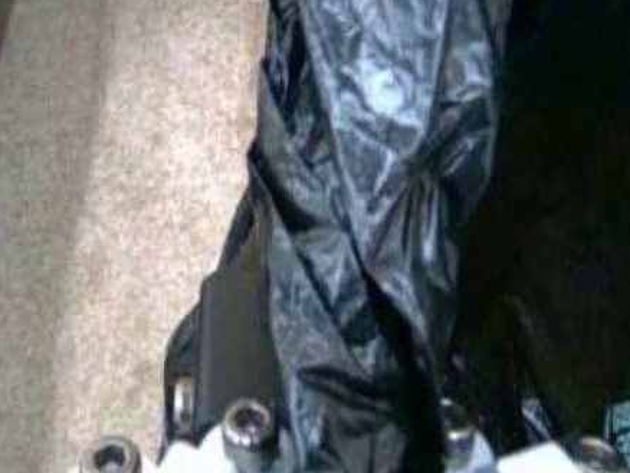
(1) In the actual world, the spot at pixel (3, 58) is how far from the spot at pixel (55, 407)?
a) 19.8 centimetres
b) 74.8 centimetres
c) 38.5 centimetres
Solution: c) 38.5 centimetres
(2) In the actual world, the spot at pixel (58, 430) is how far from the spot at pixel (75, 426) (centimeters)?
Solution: 1.5 centimetres
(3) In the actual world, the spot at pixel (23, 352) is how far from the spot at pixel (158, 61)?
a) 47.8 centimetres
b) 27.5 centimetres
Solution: b) 27.5 centimetres
